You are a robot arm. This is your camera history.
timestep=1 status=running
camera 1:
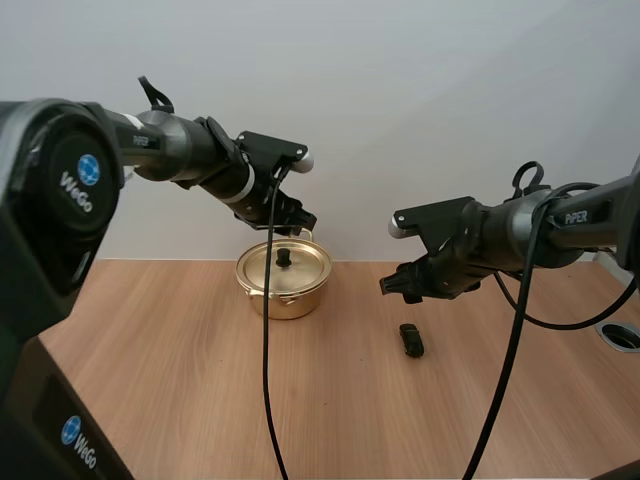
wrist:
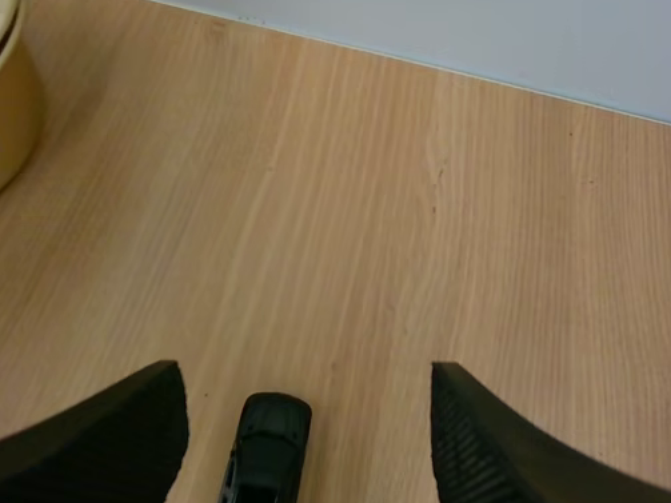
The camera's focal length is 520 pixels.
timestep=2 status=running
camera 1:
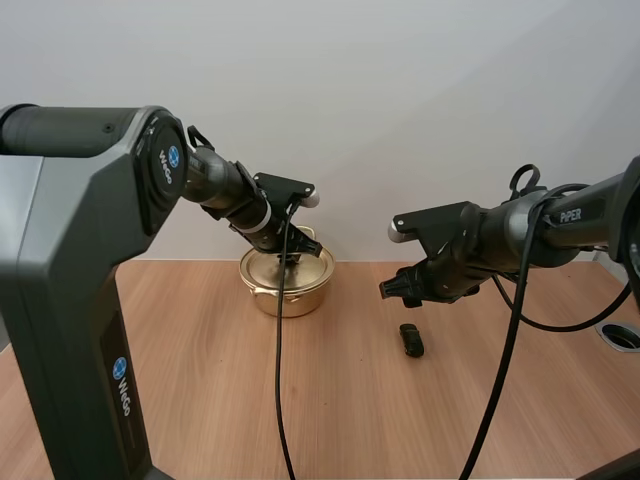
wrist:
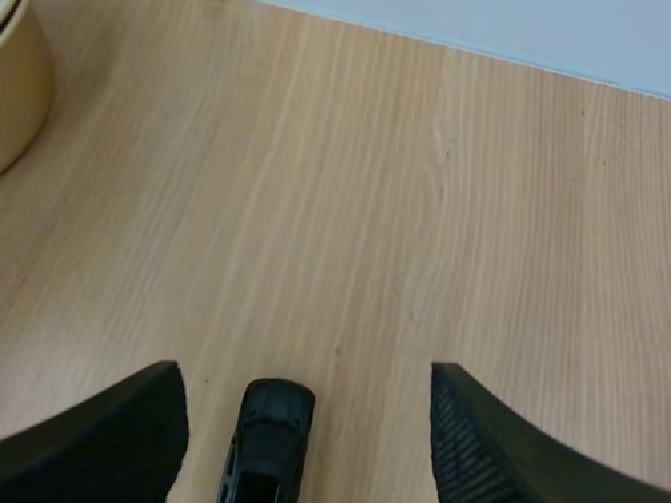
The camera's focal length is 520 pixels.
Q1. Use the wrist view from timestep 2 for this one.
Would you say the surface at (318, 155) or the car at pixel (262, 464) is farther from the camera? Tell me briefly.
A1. My answer is the surface at (318, 155).

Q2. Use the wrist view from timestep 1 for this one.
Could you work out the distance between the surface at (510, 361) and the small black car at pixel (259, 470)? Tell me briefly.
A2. Roughly 5 inches.

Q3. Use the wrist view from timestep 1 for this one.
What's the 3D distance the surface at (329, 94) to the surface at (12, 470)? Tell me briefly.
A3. Close to 10 inches.

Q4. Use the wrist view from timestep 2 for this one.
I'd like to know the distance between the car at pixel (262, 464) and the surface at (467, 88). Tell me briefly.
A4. Roughly 8 inches in a straight line.

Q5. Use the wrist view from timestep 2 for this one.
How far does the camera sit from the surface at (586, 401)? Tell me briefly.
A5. Its depth is about 8 inches.

